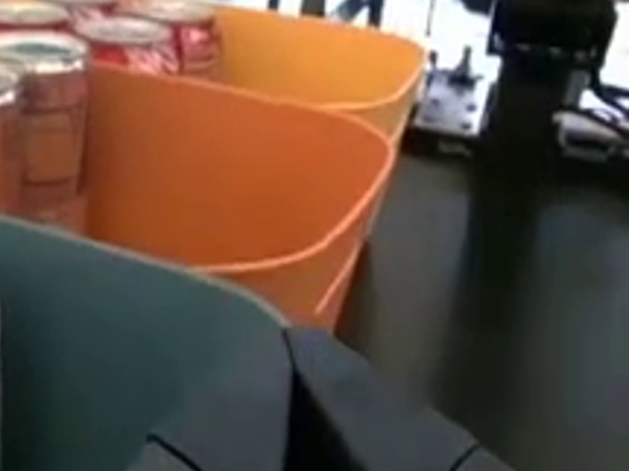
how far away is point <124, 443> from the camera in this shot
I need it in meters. 0.306m
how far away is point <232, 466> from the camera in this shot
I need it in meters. 0.071m
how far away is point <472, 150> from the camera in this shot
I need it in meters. 0.690m
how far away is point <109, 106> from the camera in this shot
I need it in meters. 0.453m
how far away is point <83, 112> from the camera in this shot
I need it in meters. 0.423m
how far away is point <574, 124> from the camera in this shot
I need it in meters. 0.736m
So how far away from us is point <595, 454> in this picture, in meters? 0.400m
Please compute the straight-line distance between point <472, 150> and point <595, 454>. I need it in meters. 0.326m
